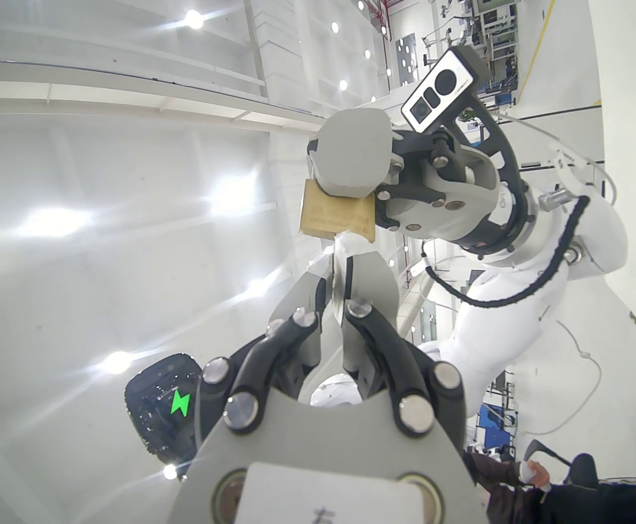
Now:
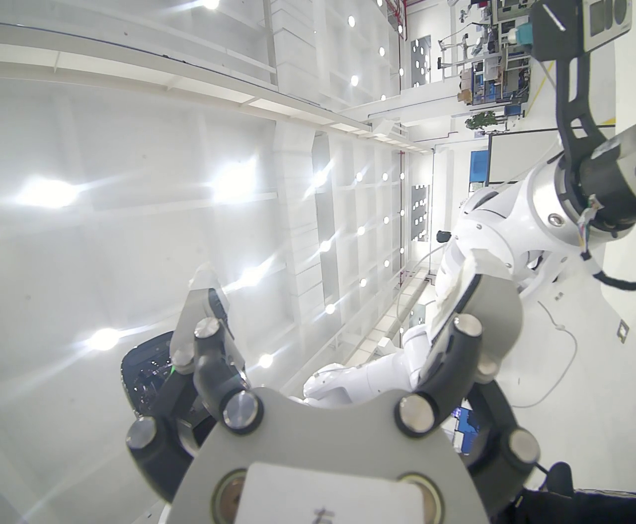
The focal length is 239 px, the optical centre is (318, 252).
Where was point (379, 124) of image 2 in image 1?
hidden
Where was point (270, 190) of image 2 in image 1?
[269, 201]
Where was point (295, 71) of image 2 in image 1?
[284, 81]
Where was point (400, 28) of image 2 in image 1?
[384, 29]
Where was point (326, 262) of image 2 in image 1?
hidden
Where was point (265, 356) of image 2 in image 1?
hidden
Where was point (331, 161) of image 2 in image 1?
hidden
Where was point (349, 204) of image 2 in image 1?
hidden
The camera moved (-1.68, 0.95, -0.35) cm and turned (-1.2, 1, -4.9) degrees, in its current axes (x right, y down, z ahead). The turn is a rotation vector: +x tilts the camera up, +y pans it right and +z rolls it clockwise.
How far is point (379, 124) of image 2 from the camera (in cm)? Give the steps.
Same point in image 1: hidden, so can't triangulate
Estimated depth ≈ 477.8 cm
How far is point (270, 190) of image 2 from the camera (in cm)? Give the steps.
Same point in image 1: (269, 201)
Lens distortion: small
Corrected for the turn = (269, 201) rotated by (1.2, -1, 4.9) degrees = (269, 191)
Parallax in x = 269 − 270 = -1 px, too small to triangulate
Estimated depth ≈ 399.0 cm
